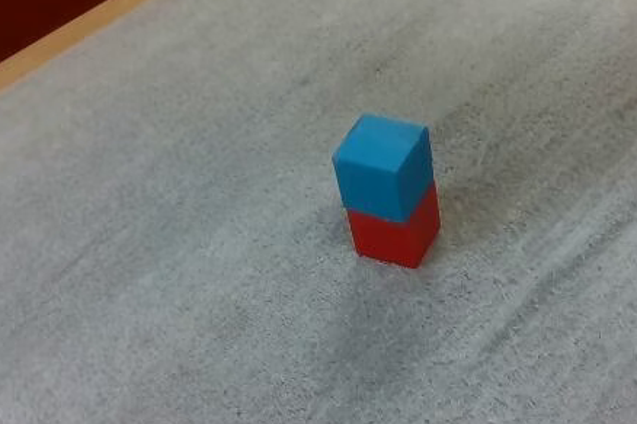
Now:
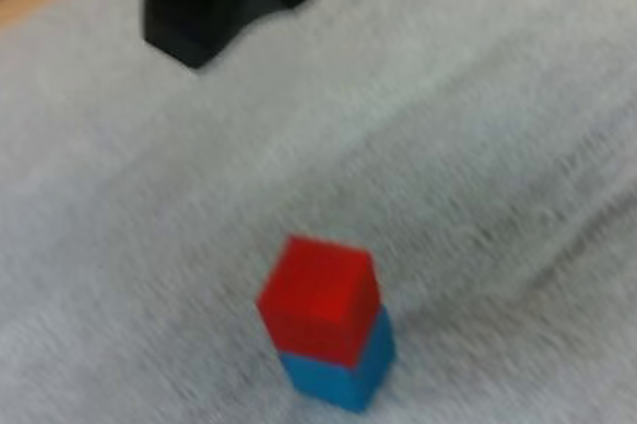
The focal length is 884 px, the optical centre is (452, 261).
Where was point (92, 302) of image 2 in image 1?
[47, 388]
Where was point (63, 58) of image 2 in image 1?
[14, 145]
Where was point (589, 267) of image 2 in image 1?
[542, 328]
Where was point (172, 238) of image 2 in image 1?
[127, 320]
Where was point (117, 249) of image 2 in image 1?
[71, 333]
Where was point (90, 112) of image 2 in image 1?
[43, 197]
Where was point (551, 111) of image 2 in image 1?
[499, 177]
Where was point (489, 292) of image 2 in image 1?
[446, 358]
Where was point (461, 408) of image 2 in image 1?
out of view
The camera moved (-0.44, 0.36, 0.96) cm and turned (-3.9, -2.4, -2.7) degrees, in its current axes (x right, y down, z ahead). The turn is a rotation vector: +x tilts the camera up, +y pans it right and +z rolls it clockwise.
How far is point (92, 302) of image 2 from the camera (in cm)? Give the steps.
Same point in image 1: (47, 388)
Lens distortion: small
Corrected for the turn = (47, 388) rotated by (3.9, 2.4, 2.7) degrees = (90, 308)
Disparity in y = 308 - 302 = 6 px, too small to triangulate
Depth by eye: about 48.9 cm
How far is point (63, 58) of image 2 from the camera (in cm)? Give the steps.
Same point in image 1: (14, 145)
Lens distortion: small
Corrected for the turn = (14, 145) rotated by (3.9, 2.4, 2.7) degrees = (62, 66)
Disparity in y = 66 - 58 = 8 px, too small to triangulate
Depth by eye: about 62.7 cm
